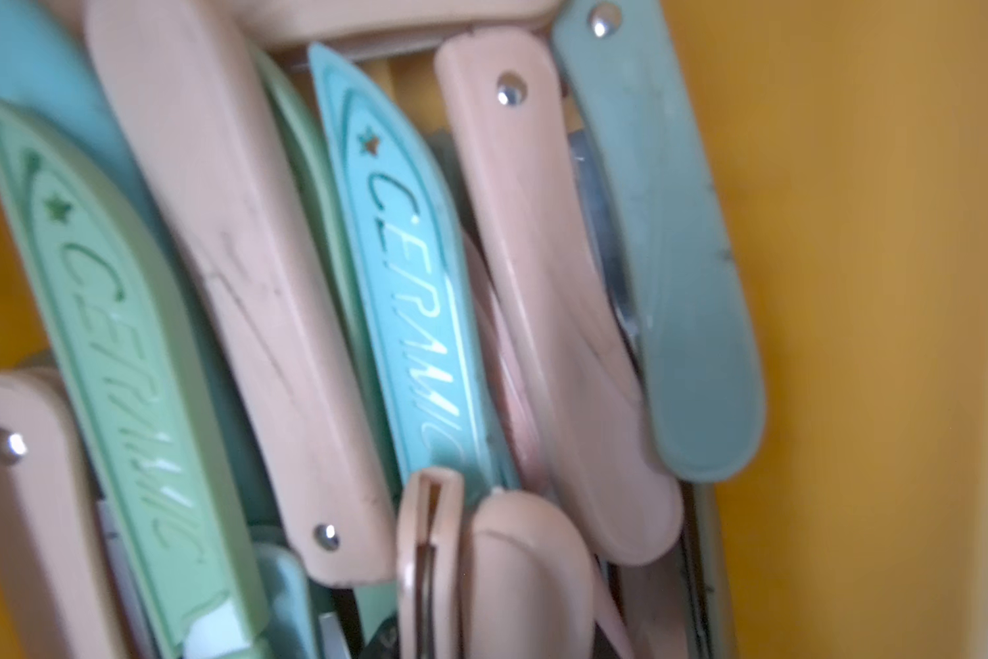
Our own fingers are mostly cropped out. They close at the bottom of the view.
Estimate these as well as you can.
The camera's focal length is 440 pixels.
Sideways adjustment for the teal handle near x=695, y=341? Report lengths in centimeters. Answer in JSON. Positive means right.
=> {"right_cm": 4.0}
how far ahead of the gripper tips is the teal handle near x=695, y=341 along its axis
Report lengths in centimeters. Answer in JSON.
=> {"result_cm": 1.5}
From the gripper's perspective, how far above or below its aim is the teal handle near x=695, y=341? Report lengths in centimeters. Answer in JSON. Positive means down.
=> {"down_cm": -5.9}
